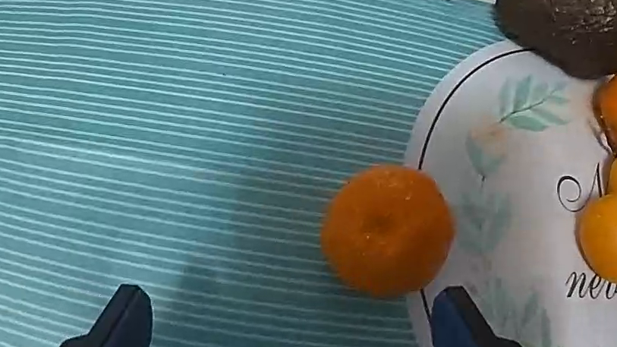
To place the white plate seen at (509, 137) at the orange seen at (387, 226), which direction across the image would it travel, left or right?
left
Ignoring horizontal offset, is the orange seen at (387, 226) down or up from the white plate seen at (509, 137) in the frame?
down
Given a 70 mm finger opening, is the orange seen at (387, 226) narrow enough? Answer yes or no.
yes
